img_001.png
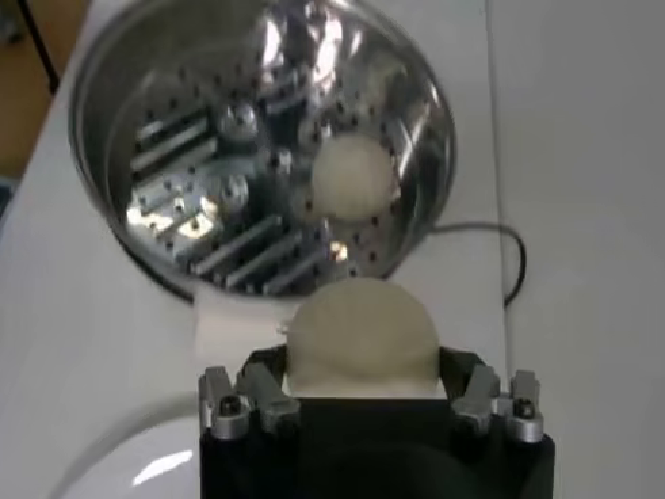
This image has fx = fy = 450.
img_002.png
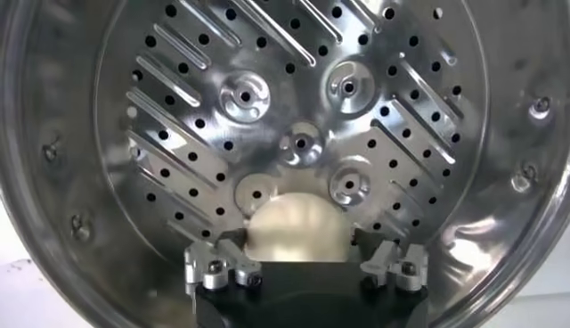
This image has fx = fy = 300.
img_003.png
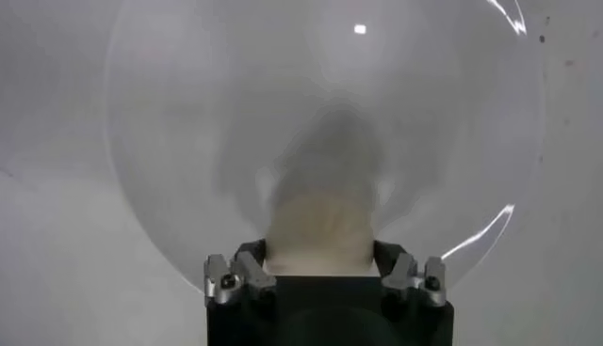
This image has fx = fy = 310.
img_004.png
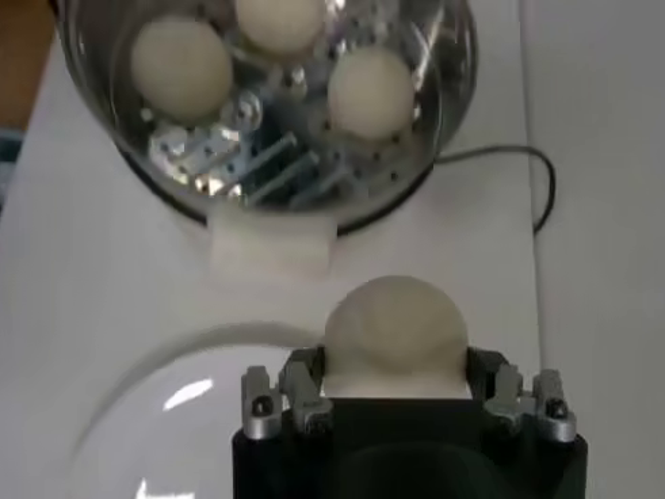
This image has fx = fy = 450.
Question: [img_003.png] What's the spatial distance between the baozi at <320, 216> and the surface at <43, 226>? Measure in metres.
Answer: about 0.205 m

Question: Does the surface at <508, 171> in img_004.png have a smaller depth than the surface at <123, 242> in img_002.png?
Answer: no

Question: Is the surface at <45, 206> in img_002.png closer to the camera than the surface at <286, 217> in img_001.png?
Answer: yes

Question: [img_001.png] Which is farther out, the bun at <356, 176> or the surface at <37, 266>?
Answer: the surface at <37, 266>

